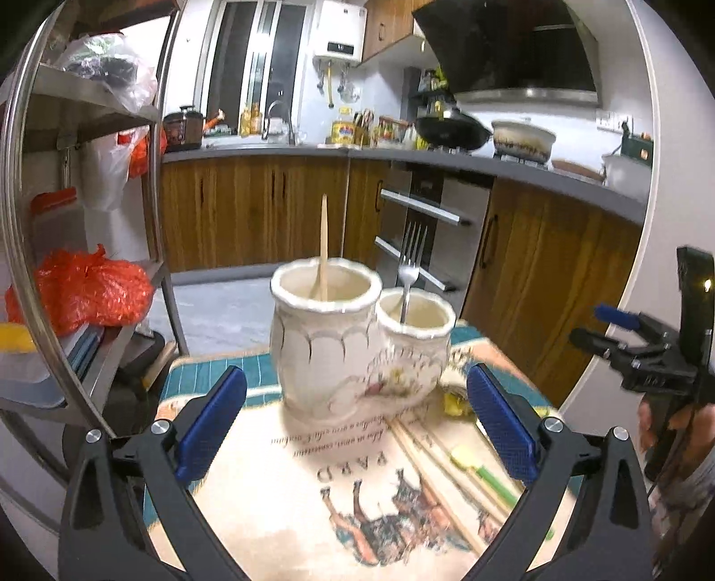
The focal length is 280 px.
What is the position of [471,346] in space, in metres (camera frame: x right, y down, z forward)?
(0.167, 0.075, 0.361)

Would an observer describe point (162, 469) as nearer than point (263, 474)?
Yes

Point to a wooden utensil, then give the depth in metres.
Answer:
(323, 250), 0.236 metres

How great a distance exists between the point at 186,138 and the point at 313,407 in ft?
5.32

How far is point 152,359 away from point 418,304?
75.9cm

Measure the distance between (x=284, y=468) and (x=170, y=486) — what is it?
18.0 cm

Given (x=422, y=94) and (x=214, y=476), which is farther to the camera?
(x=422, y=94)

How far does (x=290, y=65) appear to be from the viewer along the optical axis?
155.1cm

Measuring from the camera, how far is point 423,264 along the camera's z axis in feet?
3.08

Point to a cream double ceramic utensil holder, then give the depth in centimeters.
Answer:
(353, 349), 19.5 centimeters

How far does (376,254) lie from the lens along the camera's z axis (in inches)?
50.56

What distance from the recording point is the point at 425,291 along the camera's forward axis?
0.95 m

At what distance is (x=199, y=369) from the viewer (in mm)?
268

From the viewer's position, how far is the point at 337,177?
149.2 centimetres

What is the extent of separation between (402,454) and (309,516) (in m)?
0.10

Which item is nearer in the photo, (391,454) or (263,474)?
(263,474)

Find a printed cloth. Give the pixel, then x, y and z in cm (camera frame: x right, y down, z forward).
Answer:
(286, 483), at (-5.4, 15.2, 17.7)

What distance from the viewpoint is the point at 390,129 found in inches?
64.32

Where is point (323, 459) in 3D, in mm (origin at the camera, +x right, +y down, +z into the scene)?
(-26, 141, 203)

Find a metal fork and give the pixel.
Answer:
(411, 264)

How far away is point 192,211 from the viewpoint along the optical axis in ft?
4.17
